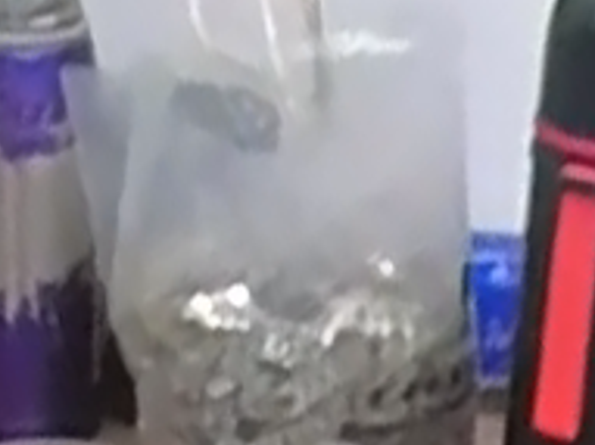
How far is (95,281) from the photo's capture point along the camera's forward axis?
0.842 m

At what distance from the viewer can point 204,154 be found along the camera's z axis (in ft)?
2.506

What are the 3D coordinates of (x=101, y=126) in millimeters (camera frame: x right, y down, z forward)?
(-87, -43, 824)

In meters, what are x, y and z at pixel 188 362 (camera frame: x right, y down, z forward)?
(-0.043, 0.056, 0.737)

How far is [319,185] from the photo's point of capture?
76.4cm

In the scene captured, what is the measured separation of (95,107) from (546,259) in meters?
0.227

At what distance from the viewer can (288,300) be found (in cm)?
76.2

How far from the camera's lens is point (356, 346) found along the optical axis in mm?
733

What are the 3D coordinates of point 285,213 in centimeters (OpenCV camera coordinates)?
(-0.5, -0.4, 77.9)

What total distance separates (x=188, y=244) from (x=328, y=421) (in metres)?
0.102

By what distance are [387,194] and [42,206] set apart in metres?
0.157

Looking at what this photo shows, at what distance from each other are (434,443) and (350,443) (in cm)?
4.1

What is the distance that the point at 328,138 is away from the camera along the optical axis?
29.48 inches

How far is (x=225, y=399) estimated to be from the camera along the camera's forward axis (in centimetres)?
73.0

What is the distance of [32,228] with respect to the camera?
82.8 centimetres

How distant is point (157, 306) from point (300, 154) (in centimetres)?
8.8

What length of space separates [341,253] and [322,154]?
0.042 metres

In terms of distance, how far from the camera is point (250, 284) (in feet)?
2.498
